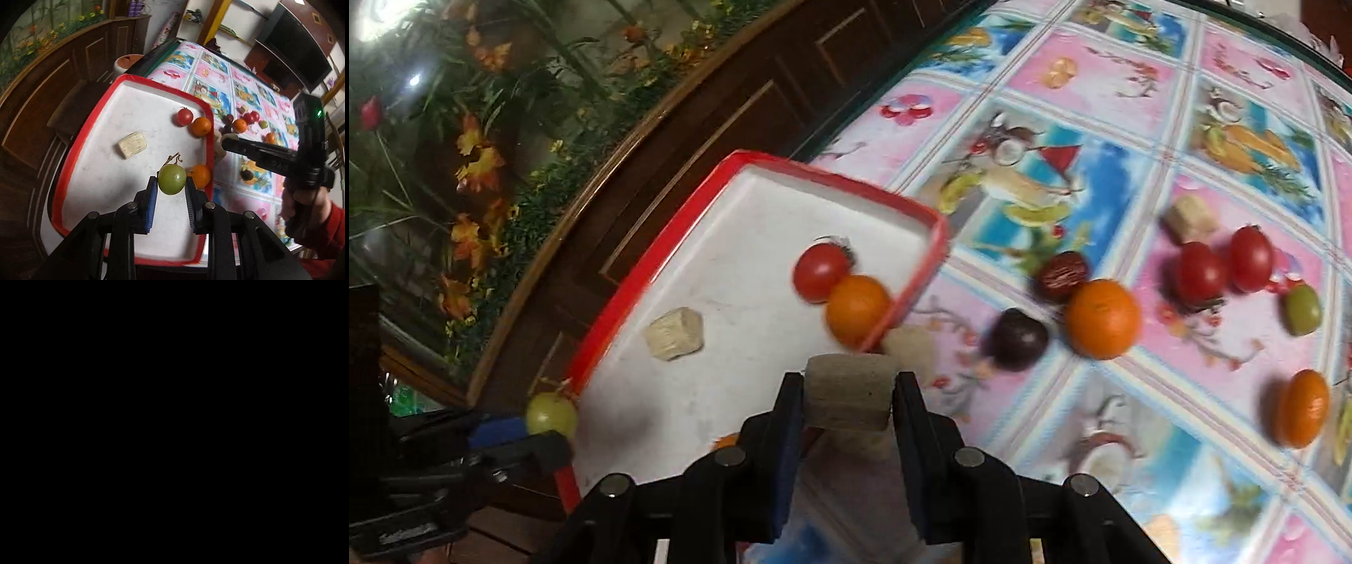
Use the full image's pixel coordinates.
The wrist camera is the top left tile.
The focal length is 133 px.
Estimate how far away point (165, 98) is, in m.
0.265
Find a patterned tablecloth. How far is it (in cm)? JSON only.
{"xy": [243, 86], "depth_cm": 42.9}
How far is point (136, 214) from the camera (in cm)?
7.0
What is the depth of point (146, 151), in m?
0.199
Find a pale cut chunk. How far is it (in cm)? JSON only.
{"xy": [132, 144], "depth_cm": 17.2}
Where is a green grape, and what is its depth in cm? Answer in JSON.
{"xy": [171, 179], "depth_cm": 10.5}
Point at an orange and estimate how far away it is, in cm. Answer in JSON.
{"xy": [201, 126], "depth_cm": 22.2}
